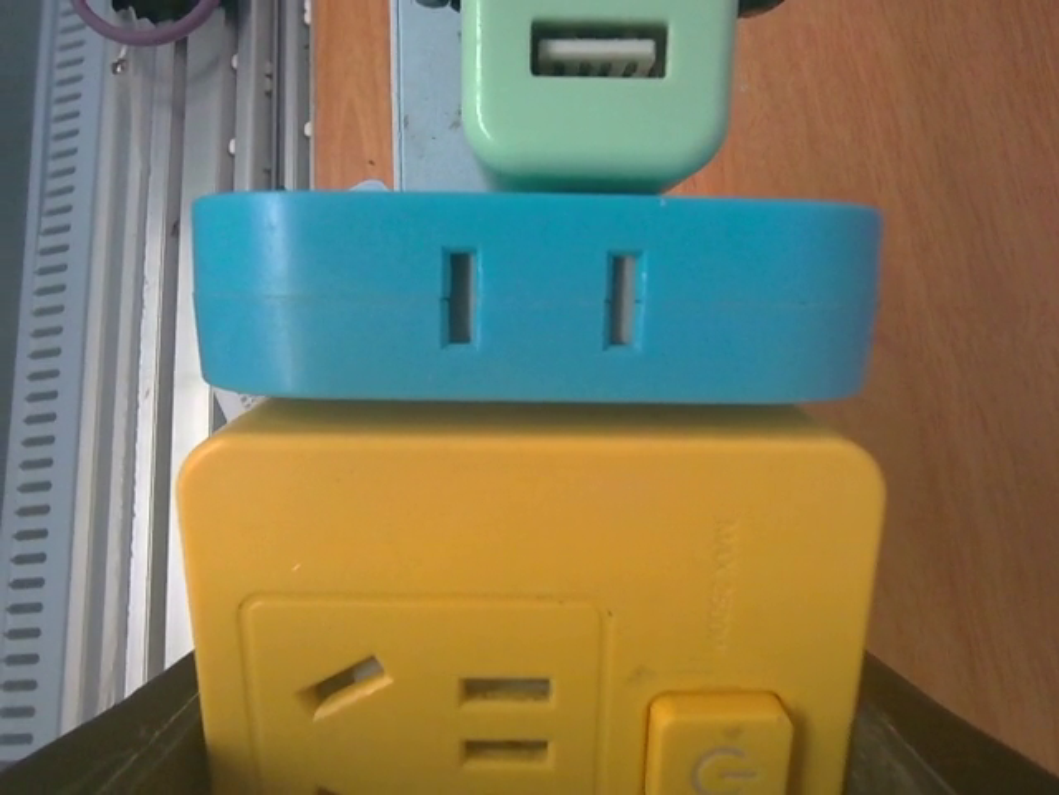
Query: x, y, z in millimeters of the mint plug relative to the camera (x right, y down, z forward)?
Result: [7, -28, 60]
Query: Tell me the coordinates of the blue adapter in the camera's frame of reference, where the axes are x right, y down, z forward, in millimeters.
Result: [0, -5, 51]
